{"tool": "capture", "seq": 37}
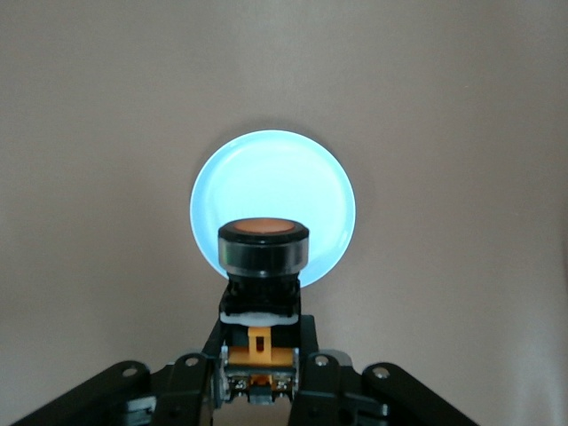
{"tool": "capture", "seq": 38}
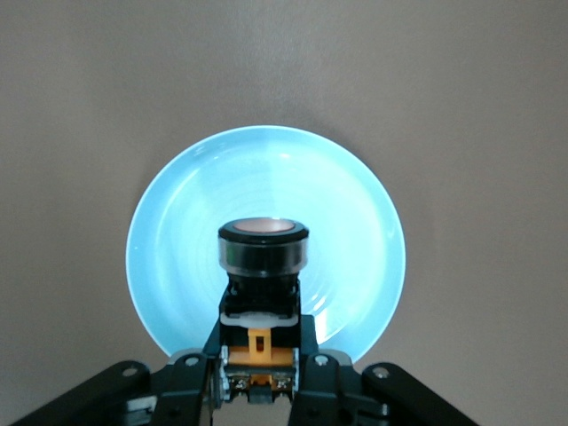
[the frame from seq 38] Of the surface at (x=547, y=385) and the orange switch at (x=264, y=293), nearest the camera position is the orange switch at (x=264, y=293).
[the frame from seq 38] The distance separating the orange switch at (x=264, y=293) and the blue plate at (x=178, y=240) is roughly 13.3 cm.
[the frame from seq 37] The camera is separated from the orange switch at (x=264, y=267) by 12.1 cm.
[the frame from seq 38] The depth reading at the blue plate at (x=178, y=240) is 23.9 cm.
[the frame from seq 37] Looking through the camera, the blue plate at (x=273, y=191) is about 39.7 cm away.
